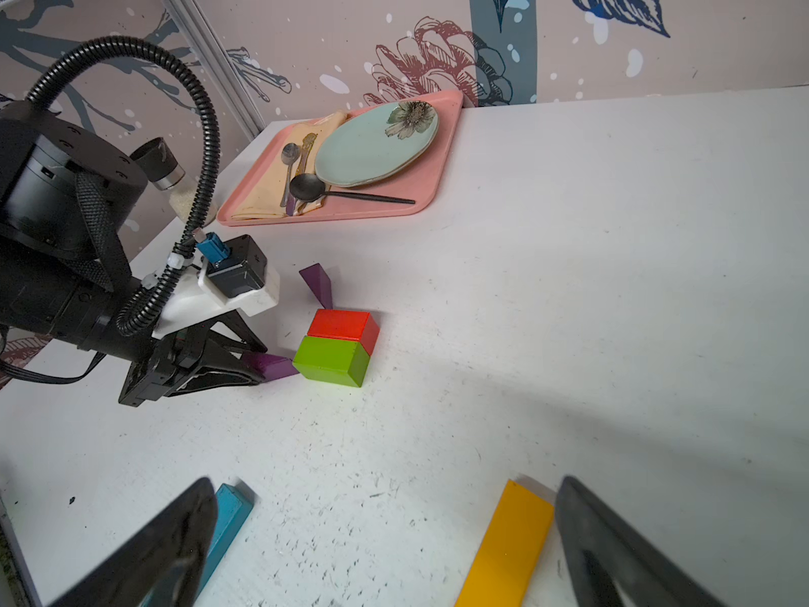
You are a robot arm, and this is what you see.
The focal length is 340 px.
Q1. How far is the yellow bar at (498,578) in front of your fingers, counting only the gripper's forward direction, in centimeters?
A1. 4.4 centimeters.

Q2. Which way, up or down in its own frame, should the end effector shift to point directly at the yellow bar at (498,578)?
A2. Down.

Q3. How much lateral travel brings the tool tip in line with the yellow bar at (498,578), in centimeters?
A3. Right: 6.2 centimeters.

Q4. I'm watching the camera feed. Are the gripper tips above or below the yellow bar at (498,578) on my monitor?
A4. Above.

